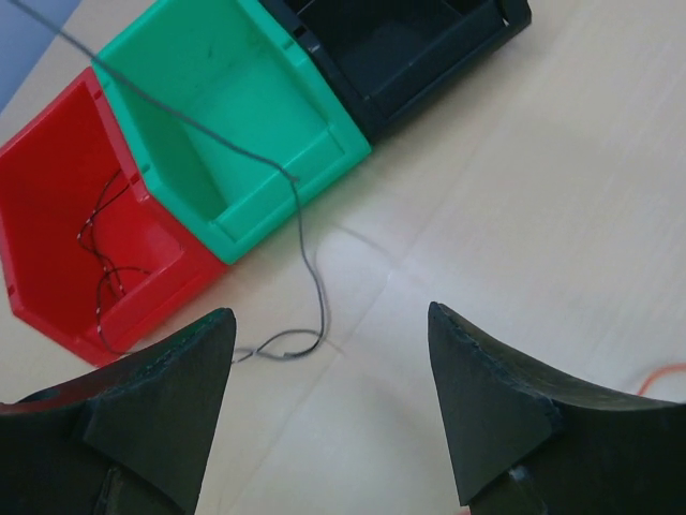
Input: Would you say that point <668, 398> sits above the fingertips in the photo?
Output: No
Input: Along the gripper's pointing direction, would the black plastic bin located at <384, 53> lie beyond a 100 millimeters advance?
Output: Yes
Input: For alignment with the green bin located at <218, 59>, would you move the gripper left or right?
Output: Left
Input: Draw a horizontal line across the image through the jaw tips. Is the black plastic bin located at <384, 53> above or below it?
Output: Above
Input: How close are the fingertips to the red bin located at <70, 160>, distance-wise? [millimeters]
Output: 304 millimeters
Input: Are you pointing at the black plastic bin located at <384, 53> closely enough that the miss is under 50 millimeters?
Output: Yes
